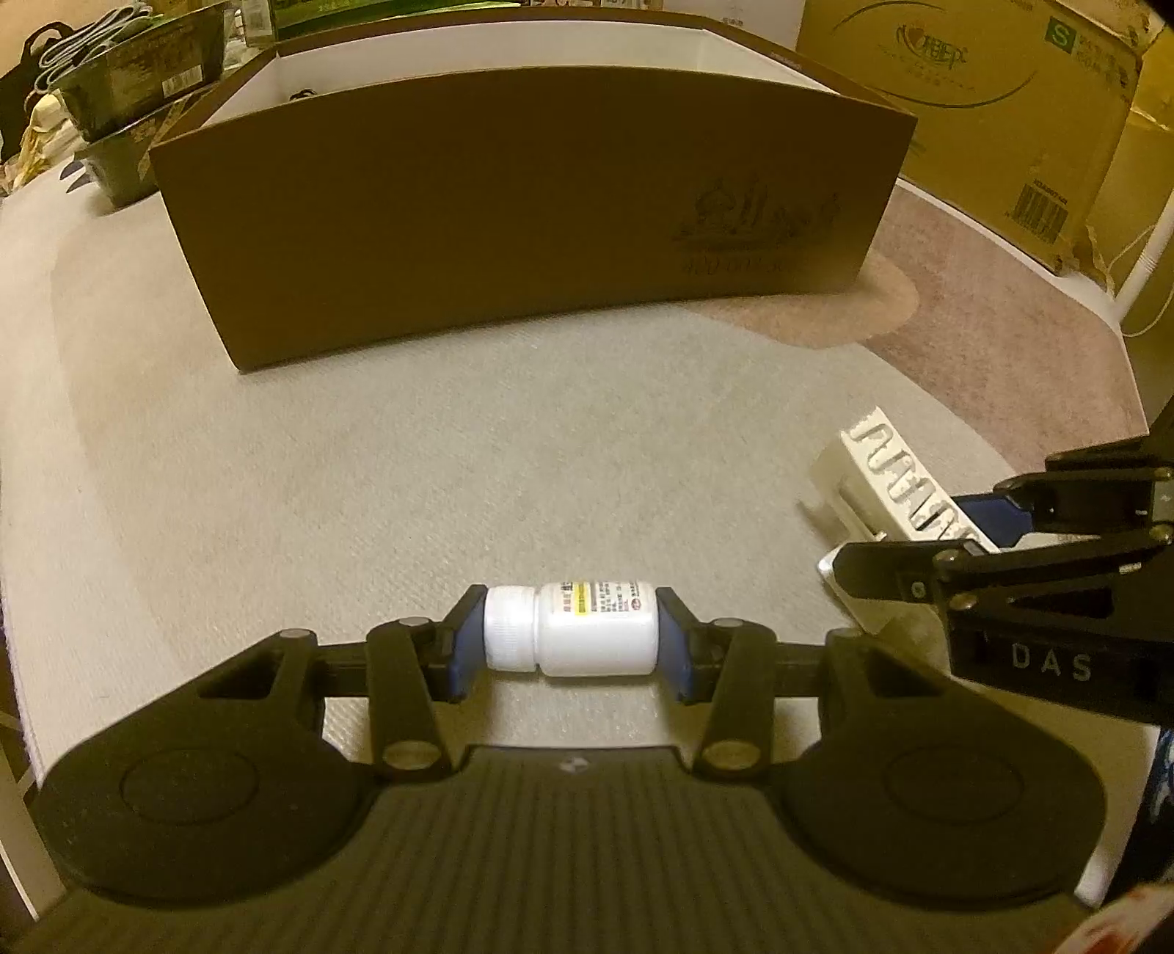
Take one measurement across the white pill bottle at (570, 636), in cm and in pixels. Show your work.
True span: about 2.5 cm
Endpoints: (570, 582), (570, 676)
Span in pixels = 676 - 582 = 94 px
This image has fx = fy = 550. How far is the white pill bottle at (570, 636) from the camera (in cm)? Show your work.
Distance from the camera = focal length * true span / span in pixels = 550 * 2.5 / 94 = 14.6 cm
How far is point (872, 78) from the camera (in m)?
0.385
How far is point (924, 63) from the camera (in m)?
0.333
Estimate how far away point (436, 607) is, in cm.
16.9
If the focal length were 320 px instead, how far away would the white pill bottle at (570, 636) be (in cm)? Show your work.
Distance from the camera = focal length * true span / span in pixels = 320 * 2.5 / 94 = 8.5 cm
